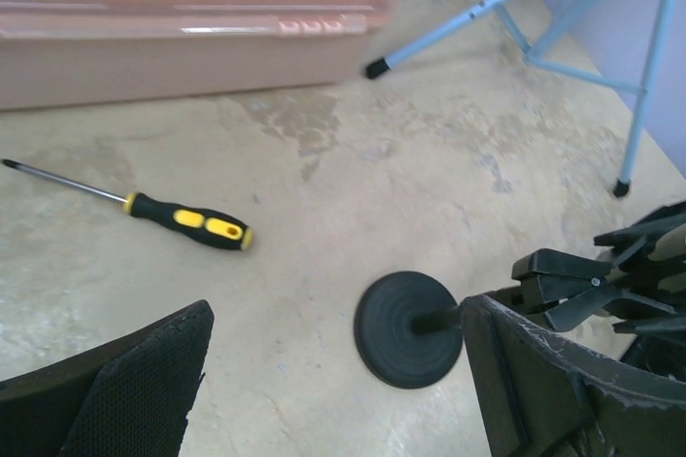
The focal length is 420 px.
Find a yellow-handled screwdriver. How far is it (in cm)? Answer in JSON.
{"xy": [214, 229], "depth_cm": 33.9}
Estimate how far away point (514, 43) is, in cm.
63.4
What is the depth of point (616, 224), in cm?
56.9
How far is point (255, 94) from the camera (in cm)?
43.4
